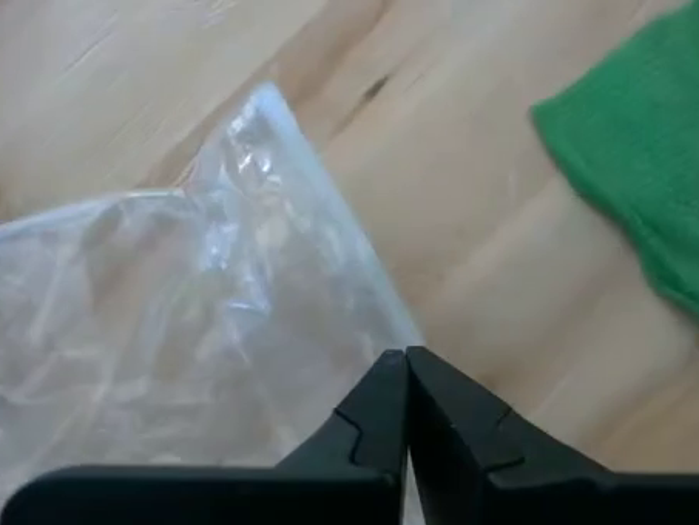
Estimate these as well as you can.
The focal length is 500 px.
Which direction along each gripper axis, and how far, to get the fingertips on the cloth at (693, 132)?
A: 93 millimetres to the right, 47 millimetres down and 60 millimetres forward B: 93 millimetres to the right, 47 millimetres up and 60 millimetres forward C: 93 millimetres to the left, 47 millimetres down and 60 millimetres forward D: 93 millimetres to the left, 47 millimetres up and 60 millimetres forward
B: 93 millimetres to the right, 47 millimetres up and 60 millimetres forward
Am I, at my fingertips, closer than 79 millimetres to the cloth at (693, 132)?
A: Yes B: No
B: No
